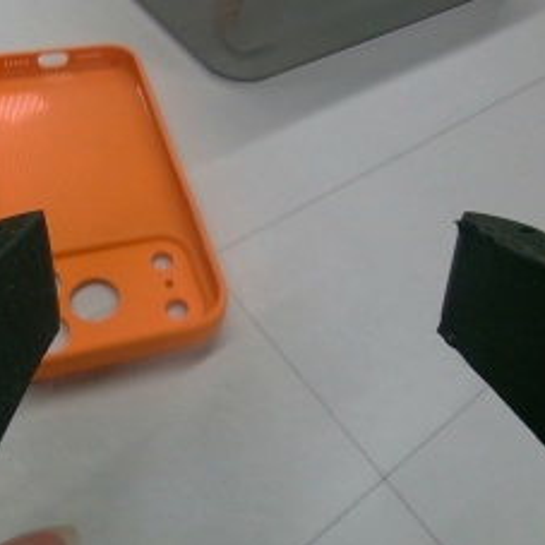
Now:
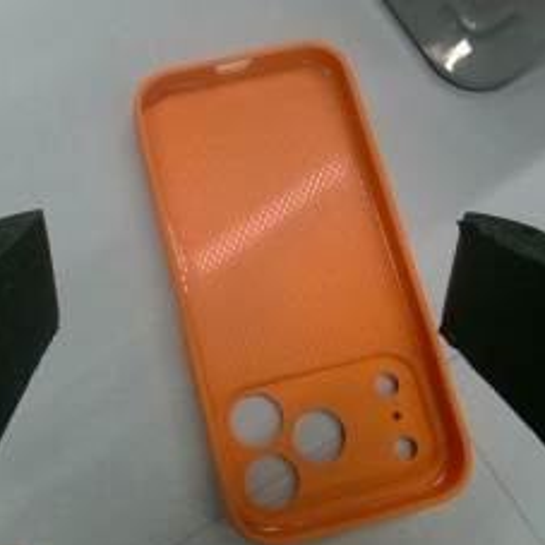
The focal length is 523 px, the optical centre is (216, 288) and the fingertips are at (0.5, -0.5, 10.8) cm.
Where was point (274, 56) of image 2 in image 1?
[86, 53]
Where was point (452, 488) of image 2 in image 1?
[210, 326]
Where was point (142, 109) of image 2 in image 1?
out of view
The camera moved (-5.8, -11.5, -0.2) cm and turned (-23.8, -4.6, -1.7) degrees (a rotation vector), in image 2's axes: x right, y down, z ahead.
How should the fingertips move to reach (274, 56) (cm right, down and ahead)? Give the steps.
Match in image 1: (86, 53)
Lens distortion: small
With the camera's turn undone = (86, 53) rotated by (23.8, 4.6, 1.7) degrees = (105, -288)
Parallax in y = -288 − 56 = -344 px
Pixels from centre = -288 − 288 = -576 px
Depth = (focal length × move down − pixels from centre × move ahead) ÷ parallax = (523 × (-11.5) − (-576) × (-0.2)) ÷ (-344) = (-6014.5 − 115.2) ÷ (-344) = -6129.7 ÷ (-344) = 17.8 cm
Right of the camera = (x − centre x) × depth ÷ focal length = (274 − 216) × 17.8 ÷ 523 = 2.0 cm
Down from the camera = (y − centre y) × depth ÷ focal length = (56 − 288) × 17.8 ÷ 523 = -7.9 cm
From the fingertips = (right, down, depth) − fingertips = (2.0, -7.9, 17.8) − (0.5, -0.5, 10.8) = (1.5, -7.4, 7.0) cm
Is that point where the fingertips would close? no
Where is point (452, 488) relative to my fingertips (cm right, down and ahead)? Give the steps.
Match in image 1: (210, 326)
Lens distortion: small
With the camera's turn undone = (210, 326) rotated by (23.8, 4.6, 1.7) degrees = (256, 101)
Parallax in y = 101 − 488 = -387 px
Pixels from centre = 101 − 288 = -187 px
Depth = (focal length × move down − pixels from centre × move ahead) ÷ parallax = (523 × (-11.5) − (-187) × (-0.2)) ÷ (-387) = (-6014.5 − 37.4) ÷ (-387) = -6051.9 ÷ (-387) = 15.6 cm
Right of the camera = (x − centre x) × depth ÷ focal length = (452 − 216) × 15.6 ÷ 523 = 7.0 cm
Down from the camera = (y − centre y) × depth ÷ focal length = (488 − 288) × 15.6 ÷ 523 = 6.0 cm
From the fingertips = (right, down, depth) − fingertips = (7.0, 6.0, 15.6) − (0.5, -0.5, 10.8) = (6.5, 6.5, 4.8) cm
Is that point where the fingertips would close? no
